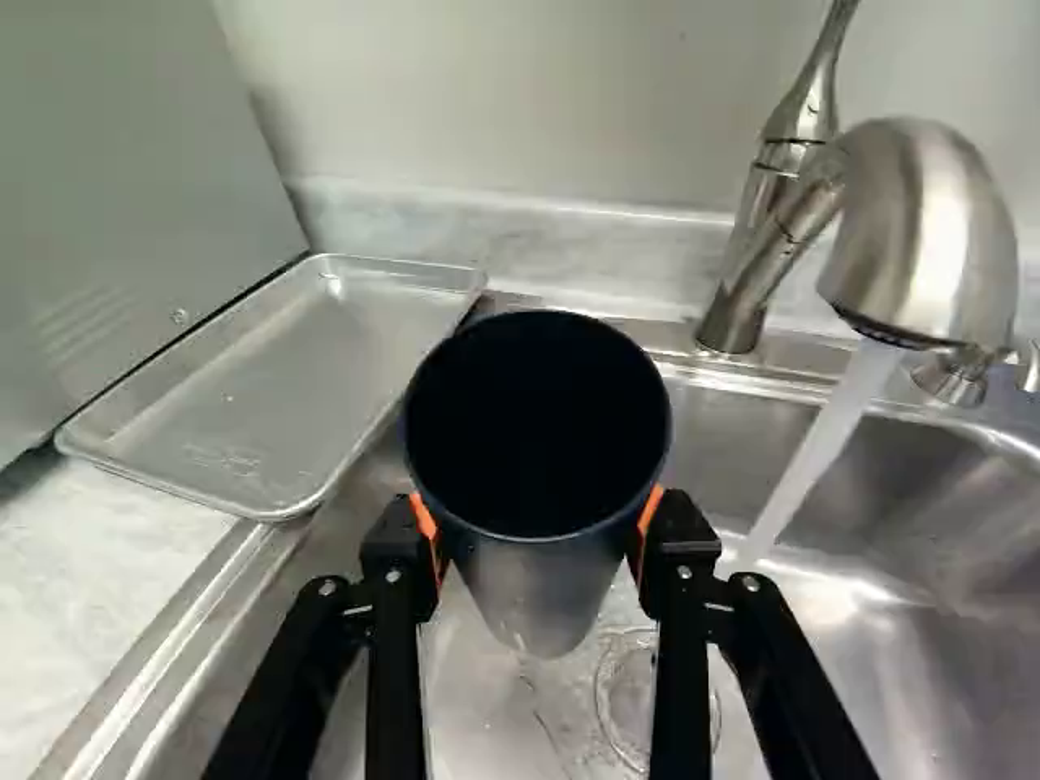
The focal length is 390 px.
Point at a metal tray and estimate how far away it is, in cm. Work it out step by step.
Position in the image: (247, 418)
Opposite edges: (153, 485), (475, 271)
Span in pixels = sqrt((475 - 153)**2 + (485 - 271)**2) = 387 px
True span ~ 33.3 cm
Distance from the camera = focal length * true span / span in pixels = 390 * 33.3 / 387 = 33.6 cm
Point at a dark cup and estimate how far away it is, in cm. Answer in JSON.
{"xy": [540, 413], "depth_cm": 15.7}
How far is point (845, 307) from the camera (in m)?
0.116
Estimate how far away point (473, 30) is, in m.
0.333
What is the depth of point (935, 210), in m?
0.108
